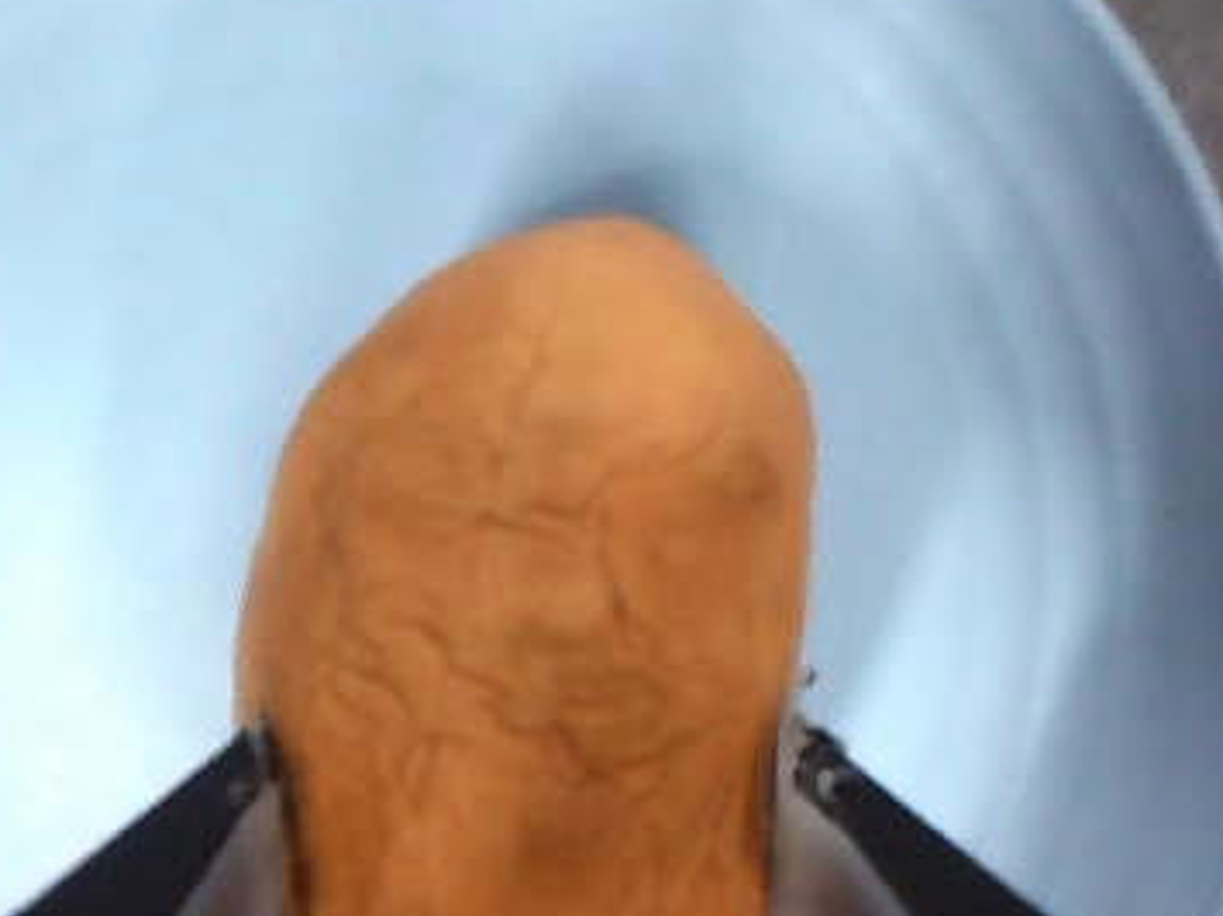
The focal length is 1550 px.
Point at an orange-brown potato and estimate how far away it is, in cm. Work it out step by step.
Pixel: (528, 576)
Endpoints: (239, 679), (773, 737)
Span in pixels = √((773 - 239)² + (737 - 679)²) = 537 px
Physical span ≈ 4.4 cm
Distance = focal length × physical span / span in pixels = 1550 × 4.4 / 537 = 12.7 cm
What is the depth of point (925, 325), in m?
0.17
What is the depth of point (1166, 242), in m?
0.16
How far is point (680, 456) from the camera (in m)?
0.12
